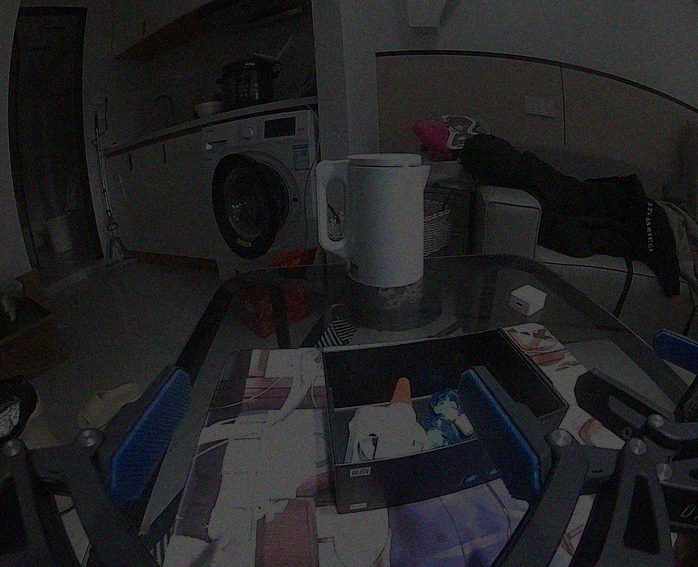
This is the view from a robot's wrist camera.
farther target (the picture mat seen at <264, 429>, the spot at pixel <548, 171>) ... the spot at pixel <548, 171>
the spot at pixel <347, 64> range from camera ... 110 cm
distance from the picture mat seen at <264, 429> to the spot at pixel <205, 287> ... 151 cm
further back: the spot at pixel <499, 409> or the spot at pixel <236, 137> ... the spot at pixel <236, 137>
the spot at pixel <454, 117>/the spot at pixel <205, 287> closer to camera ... the spot at pixel <454, 117>
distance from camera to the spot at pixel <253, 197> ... 142 cm
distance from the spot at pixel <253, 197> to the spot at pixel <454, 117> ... 106 cm
